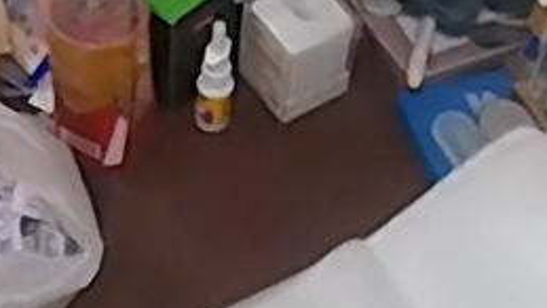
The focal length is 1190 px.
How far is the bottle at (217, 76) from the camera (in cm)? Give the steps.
Endpoints: (222, 20), (207, 133)
True span ≈ 8.2 cm
Span in the image = √((222 - 207)² + (133 - 20)²) = 114 px
Distance = focal length × true span / span in the image = 1190 × 8.2 / 114 = 85.6 cm
